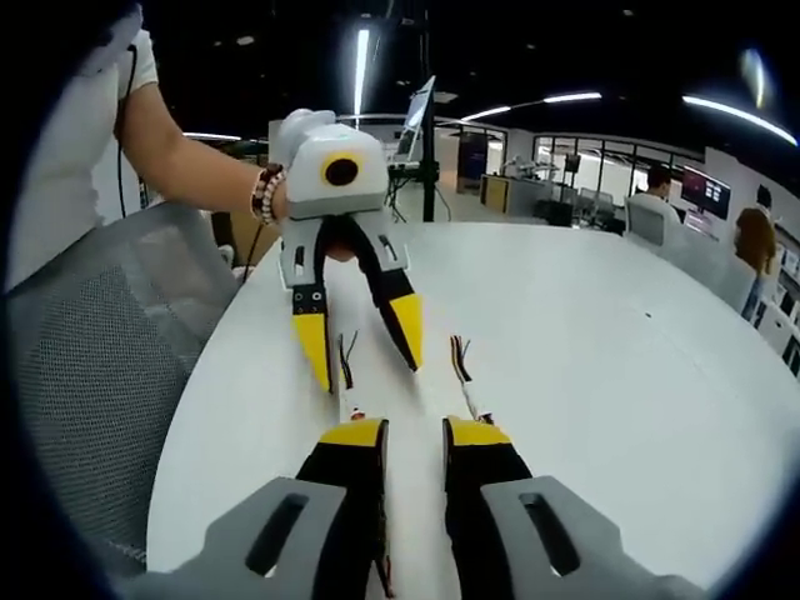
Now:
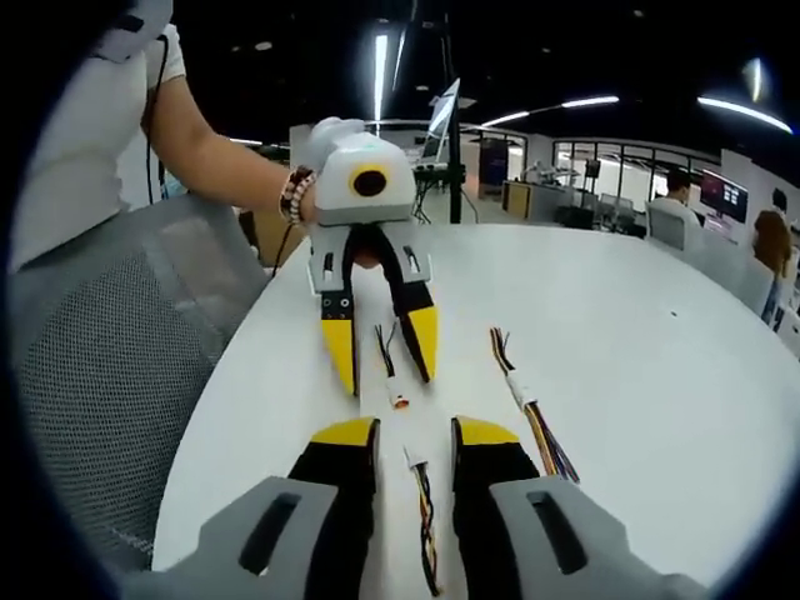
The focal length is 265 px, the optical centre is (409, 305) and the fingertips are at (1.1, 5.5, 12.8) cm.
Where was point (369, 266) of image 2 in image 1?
[343, 259]
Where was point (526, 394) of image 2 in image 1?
[480, 406]
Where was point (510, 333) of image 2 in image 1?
[472, 340]
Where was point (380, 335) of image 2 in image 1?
[341, 346]
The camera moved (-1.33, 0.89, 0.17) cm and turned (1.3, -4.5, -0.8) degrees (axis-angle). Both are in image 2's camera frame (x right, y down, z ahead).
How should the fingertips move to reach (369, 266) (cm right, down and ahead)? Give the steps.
In image 1: (343, 259)
Lens distortion: too large to triangulate
Estimated depth ≈ 25.0 cm
Right of the camera = (x - centre x) × depth / focal length = (369 - 409) × 25.0 / 265 = -3.8 cm
Down from the camera = (y - centre y) × depth / focal length = (266 - 305) × 25.0 / 265 = -3.7 cm
Offset = (right, down, depth) - fingertips = (-3.8, -3.7, 25.0) - (1.1, 5.5, 12.8) = (-4.9, -9.2, 12.2) cm
Would closing now pinch that exact spot? no
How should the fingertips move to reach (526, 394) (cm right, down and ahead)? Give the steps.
In image 1: (480, 406)
Lens distortion: too large to triangulate
Estimated depth ≈ 16.0 cm
Right of the camera ≈ 8.0 cm
Down from the camera ≈ 6.1 cm
Offset = (right, down, depth) - fingertips = (8.0, 6.1, 16.0) - (1.1, 5.5, 12.8) = (6.9, 0.6, 3.2) cm
Would closing now pinch that exact spot? no
